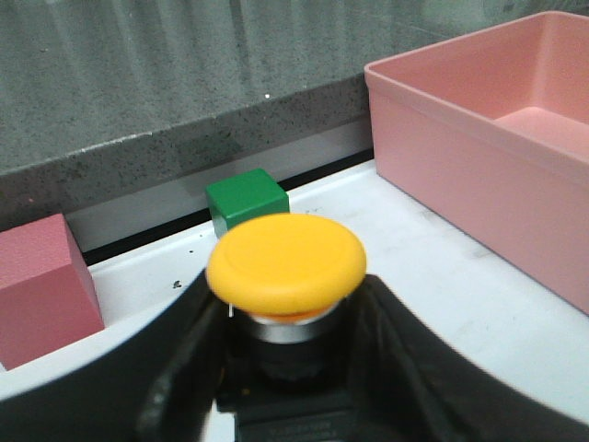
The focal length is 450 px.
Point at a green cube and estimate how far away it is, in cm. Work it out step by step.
Location: (248, 195)
Edge pixels: (210, 212), (279, 186)
Apparent size = √((279 − 210)² + (212 − 186)²) = 74 px
True size ≈ 5.5 cm
Distance = focal length × true size / apparent size = 450 × 5.5 / 74 = 33.4 cm
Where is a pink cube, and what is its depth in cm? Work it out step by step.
Location: (50, 310)
Edge pixels: (16, 227), (55, 349)
Apparent size = √((55 − 16)² + (349 − 227)²) = 128 px
True size ≈ 8.2 cm
Distance = focal length × true size / apparent size = 450 × 8.2 / 128 = 28.8 cm
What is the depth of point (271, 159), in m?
0.39
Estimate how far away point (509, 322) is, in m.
0.27
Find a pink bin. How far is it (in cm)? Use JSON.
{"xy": [522, 179], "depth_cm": 27.0}
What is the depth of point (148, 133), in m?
0.32
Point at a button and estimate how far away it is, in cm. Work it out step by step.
Location: (281, 264)
Edge pixels: (208, 265), (365, 265)
Apparent size = 365 − 208 = 157 px
True size ≈ 3.6 cm
Distance = focal length × true size / apparent size = 450 × 3.6 / 157 = 10.3 cm
